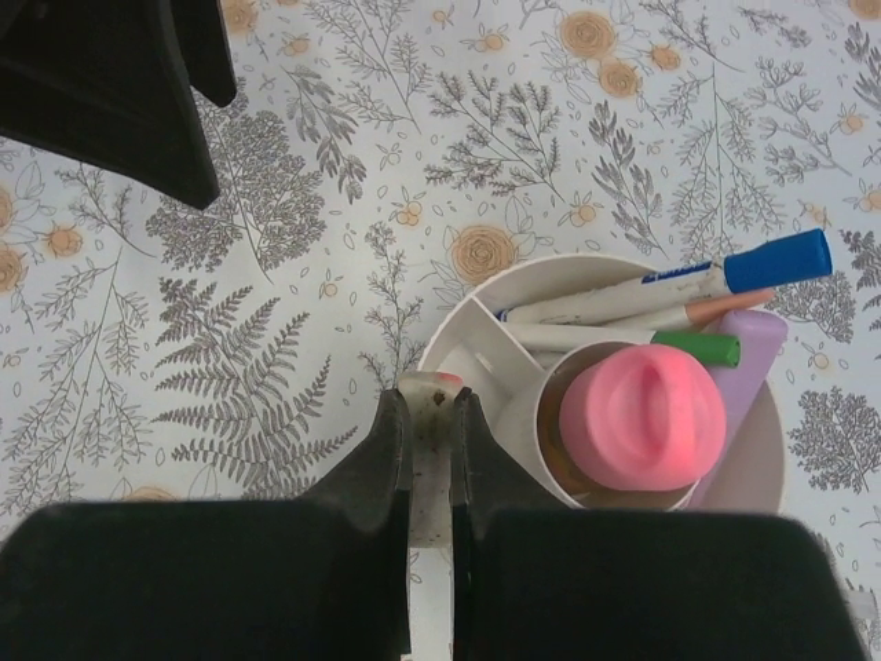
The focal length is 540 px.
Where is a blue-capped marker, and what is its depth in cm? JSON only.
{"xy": [796, 258], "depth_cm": 17.3}
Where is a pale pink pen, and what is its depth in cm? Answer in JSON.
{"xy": [698, 313], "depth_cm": 20.8}
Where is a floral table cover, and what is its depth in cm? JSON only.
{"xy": [408, 148], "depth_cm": 34.2}
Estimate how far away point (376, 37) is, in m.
0.363
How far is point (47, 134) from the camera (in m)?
0.162
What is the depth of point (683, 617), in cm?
2.9
